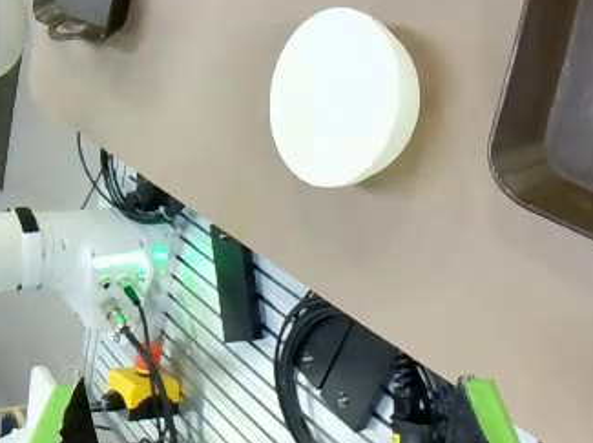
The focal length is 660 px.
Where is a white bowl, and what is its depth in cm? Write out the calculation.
Location: (347, 103)
Opposite edges: (344, 8), (344, 185)
Apparent span = 185 - 8 = 177 px
Physical span ≈ 10.9 cm
Distance = focal length × physical span / apparent span = 660 × 10.9 / 177 = 40.6 cm
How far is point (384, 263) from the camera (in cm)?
43.7
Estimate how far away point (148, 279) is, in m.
0.922
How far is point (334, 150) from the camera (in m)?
0.404
